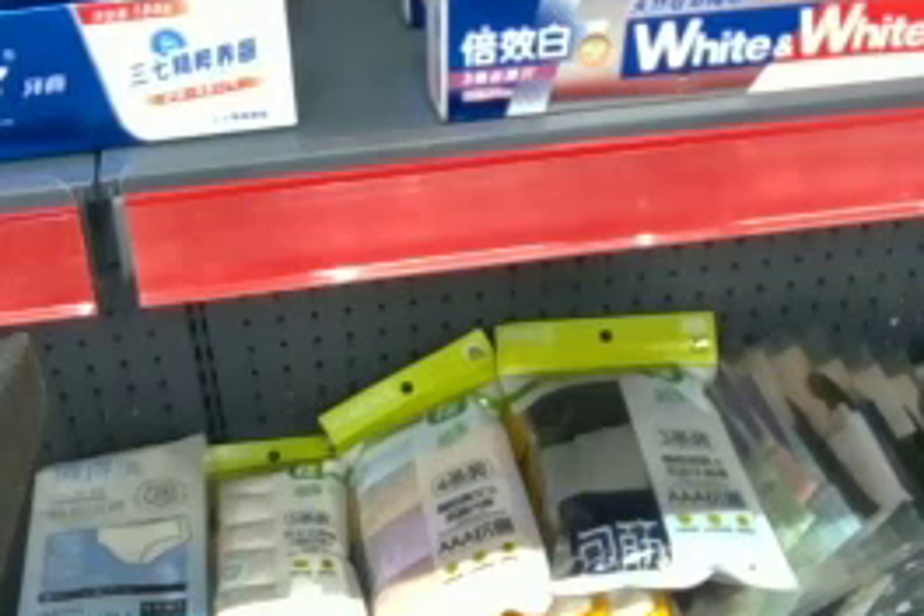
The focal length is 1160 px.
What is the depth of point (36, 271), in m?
0.402
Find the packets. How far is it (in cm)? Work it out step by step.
Position in the image: (428, 519)
Edge pixels: (357, 522), (516, 481)
Size in the image = √((516 - 357)² + (522 - 481)²) = 164 px
Physical size ≈ 11.6 cm
Distance = focal length × physical size / size in the image = 1160 × 11.6 / 164 = 82.0 cm
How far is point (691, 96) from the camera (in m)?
0.436
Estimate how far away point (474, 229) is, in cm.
41.9
